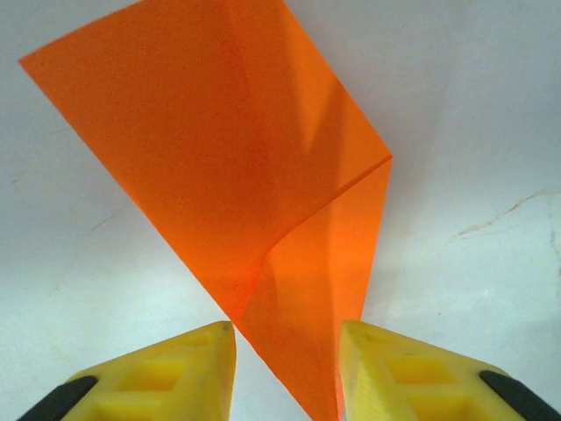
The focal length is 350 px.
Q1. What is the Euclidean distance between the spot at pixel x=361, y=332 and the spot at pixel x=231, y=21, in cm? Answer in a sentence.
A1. As the crow flies, the spot at pixel x=361, y=332 to the spot at pixel x=231, y=21 is 12.0 cm.

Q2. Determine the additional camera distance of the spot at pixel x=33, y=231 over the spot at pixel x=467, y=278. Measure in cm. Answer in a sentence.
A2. How much farther the spot at pixel x=33, y=231 is than the spot at pixel x=467, y=278 from the camera: 2.5 cm.

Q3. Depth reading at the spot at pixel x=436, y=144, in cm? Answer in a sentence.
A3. In this image, the depth of the spot at pixel x=436, y=144 is roughly 13.8 cm.

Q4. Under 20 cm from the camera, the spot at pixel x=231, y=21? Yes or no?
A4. yes

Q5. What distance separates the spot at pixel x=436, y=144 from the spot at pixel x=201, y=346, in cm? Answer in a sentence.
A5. The distance separating the spot at pixel x=436, y=144 and the spot at pixel x=201, y=346 is roughly 11.6 cm.

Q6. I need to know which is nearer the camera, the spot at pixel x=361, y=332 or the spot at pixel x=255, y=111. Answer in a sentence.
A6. Weighing the spot at pixel x=361, y=332 against the spot at pixel x=255, y=111 for camera distance, the nearer is the spot at pixel x=361, y=332.

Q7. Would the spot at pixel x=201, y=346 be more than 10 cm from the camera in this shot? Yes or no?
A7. no

